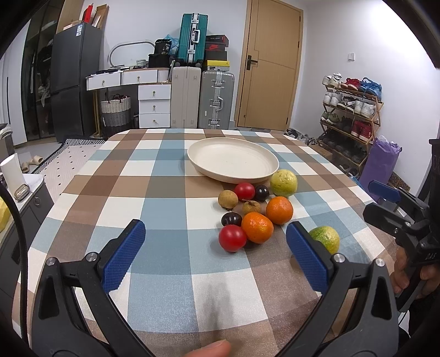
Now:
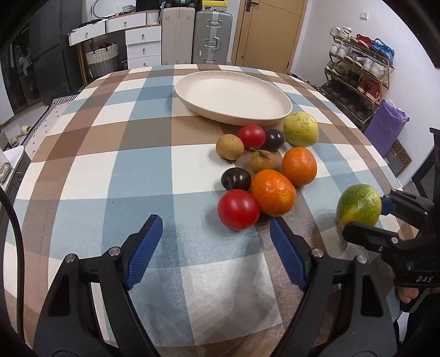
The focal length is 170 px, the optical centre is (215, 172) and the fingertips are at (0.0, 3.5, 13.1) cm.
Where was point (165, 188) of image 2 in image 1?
[181, 225]
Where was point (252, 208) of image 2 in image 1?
[241, 236]
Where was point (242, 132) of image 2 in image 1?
[237, 188]
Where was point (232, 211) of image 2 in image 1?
[227, 237]
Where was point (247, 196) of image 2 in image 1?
[238, 229]
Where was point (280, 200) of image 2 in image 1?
[259, 230]
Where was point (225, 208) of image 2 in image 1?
[223, 236]
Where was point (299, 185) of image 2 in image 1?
[280, 223]
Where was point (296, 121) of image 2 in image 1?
[278, 177]
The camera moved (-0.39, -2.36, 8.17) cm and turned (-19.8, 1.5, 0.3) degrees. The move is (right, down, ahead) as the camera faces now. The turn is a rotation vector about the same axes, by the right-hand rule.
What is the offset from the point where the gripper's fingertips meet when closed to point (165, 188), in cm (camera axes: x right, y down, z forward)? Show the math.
In image 1: (181, 225)
Lens distortion: too large to triangulate
Depth by eye: about 17.8 cm
Right of the camera: about -5.5 cm
Down from the camera: about 1.8 cm
Offset = (right, down, depth) - fingertips = (-5.5, 1.8, 17.8) - (0.0, 3.5, 13.1) = (-5.5, -1.7, 4.7) cm
Would the fingertips close on that exact spot? no
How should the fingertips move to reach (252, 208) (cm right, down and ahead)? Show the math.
In image 1: (241, 236)
Lens distortion: too large to triangulate
Depth by eye: about 13.6 cm
Right of the camera: about 3.1 cm
Down from the camera: about 3.0 cm
Offset = (right, down, depth) - fingertips = (3.1, 3.0, 13.6) - (0.0, 3.5, 13.1) = (3.1, -0.5, 0.5) cm
Would the fingertips close on that exact spot? maybe
